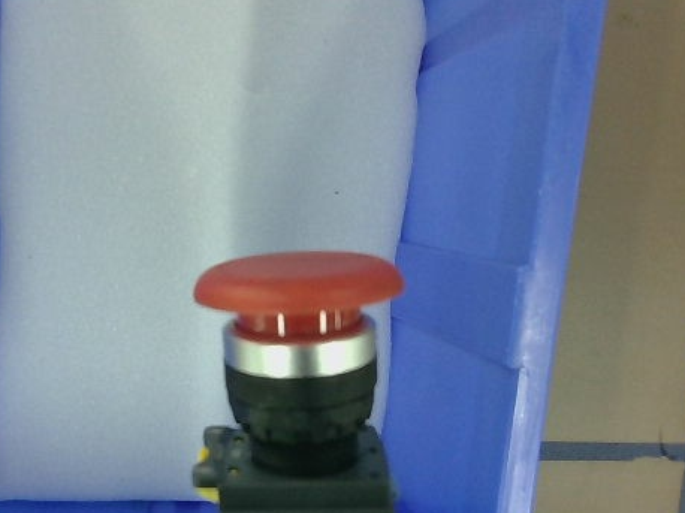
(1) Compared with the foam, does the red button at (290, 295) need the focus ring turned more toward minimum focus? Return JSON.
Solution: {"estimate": "yes"}
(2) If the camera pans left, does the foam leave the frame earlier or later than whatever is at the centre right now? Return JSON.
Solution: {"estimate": "later"}
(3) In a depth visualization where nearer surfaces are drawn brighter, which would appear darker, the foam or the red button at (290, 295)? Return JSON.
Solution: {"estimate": "the foam"}
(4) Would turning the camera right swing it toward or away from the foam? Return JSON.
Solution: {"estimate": "away from"}
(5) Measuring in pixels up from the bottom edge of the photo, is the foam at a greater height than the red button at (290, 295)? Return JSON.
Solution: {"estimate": "yes"}
